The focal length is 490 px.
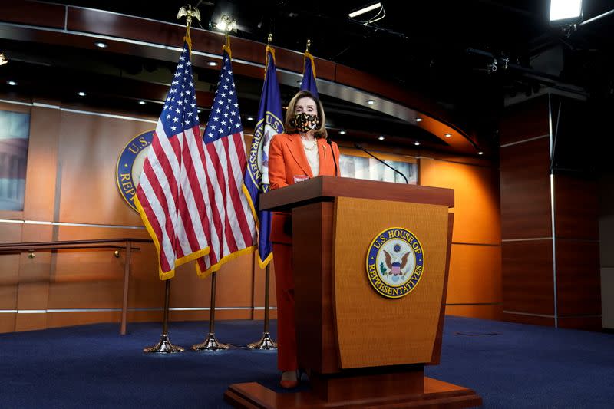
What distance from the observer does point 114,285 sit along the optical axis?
5.77m

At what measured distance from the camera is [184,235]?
12.7ft

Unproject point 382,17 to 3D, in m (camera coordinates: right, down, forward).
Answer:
(0.78, -1.94, 5.07)

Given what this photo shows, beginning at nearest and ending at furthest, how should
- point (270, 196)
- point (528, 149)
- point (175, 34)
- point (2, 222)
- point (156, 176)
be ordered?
point (270, 196) → point (156, 176) → point (175, 34) → point (2, 222) → point (528, 149)

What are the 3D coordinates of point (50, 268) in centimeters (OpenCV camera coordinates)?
(-286, 72, 545)

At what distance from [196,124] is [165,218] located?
841mm

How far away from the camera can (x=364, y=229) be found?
1.85m

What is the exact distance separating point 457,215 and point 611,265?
2.44 meters

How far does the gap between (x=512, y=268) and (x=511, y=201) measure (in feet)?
3.11

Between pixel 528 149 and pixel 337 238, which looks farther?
pixel 528 149

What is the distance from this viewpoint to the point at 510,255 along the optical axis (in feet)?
22.4

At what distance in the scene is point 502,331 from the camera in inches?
214

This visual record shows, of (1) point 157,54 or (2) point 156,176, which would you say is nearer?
(2) point 156,176

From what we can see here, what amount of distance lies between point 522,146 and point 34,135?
624 cm

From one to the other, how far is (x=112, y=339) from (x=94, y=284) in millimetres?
1549

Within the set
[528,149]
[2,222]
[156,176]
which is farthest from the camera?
[528,149]

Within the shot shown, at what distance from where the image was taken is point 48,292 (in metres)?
5.43

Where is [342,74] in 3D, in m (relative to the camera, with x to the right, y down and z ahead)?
(0.38, -1.40, 5.25)

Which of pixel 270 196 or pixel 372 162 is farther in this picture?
pixel 372 162

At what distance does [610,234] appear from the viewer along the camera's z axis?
7.75 meters

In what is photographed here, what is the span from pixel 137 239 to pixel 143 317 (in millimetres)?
1493

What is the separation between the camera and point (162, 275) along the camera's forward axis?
3.67 m

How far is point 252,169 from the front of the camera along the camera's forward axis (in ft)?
13.8
